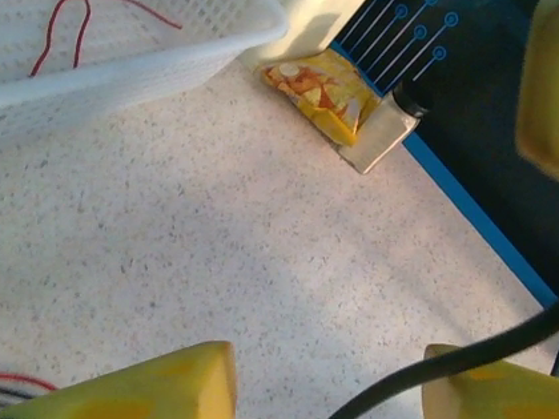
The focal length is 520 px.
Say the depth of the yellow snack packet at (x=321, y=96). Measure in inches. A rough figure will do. I'd say 21 inches.
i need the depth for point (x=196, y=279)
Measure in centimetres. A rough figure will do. Looks like 39 centimetres.
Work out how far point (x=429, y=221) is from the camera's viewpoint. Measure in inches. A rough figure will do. 23 inches, roughly.
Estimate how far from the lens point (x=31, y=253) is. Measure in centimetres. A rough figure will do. 34 centimetres, roughly.
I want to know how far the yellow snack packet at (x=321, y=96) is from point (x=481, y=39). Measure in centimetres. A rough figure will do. approx 22 centimetres
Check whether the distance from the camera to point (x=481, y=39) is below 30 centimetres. no
